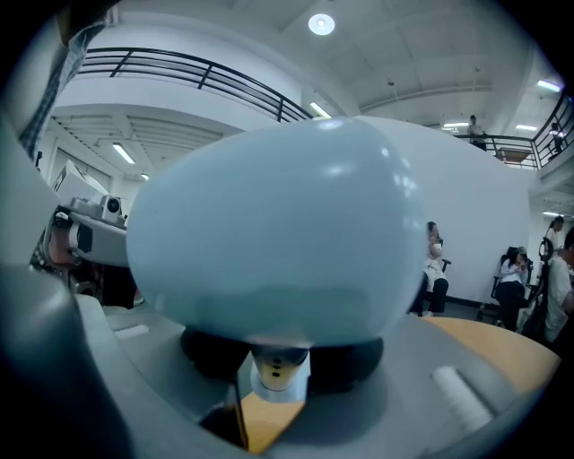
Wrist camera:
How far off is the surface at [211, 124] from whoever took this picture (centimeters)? about 137 centimeters
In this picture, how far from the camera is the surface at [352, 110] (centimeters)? about 311 centimeters
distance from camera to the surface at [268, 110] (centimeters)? about 189 centimeters
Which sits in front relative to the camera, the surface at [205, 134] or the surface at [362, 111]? the surface at [205, 134]
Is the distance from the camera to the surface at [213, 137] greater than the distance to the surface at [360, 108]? nope
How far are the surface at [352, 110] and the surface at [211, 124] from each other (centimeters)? about 403 centimeters
